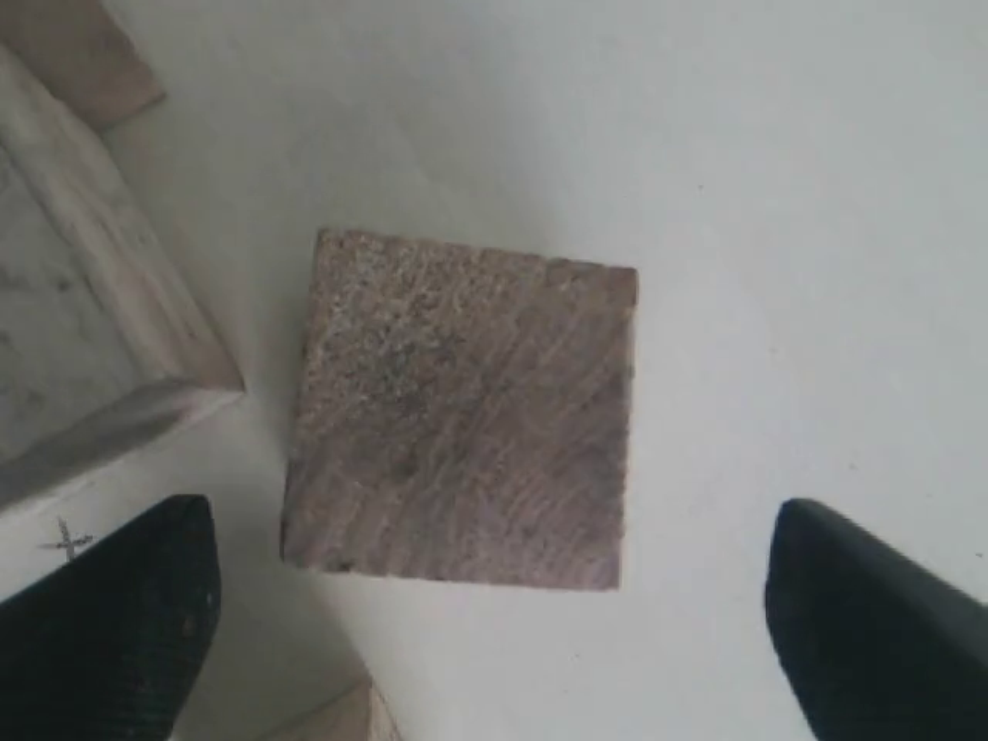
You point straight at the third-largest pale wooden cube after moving 0 centimeters left and 2 centimeters up.
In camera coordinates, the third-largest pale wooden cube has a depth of 11 centimeters.
